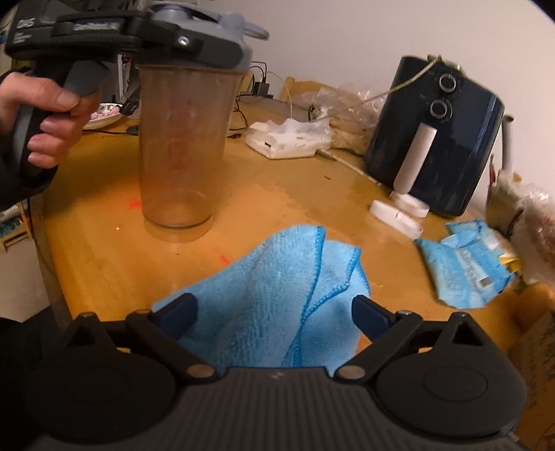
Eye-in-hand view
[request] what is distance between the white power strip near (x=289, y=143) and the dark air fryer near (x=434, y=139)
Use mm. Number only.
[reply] 276
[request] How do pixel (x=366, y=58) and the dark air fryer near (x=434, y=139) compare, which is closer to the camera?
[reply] dark air fryer near (x=434, y=139)
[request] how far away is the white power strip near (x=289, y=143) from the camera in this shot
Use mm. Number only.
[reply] 452
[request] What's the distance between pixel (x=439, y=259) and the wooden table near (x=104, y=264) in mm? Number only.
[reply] 368
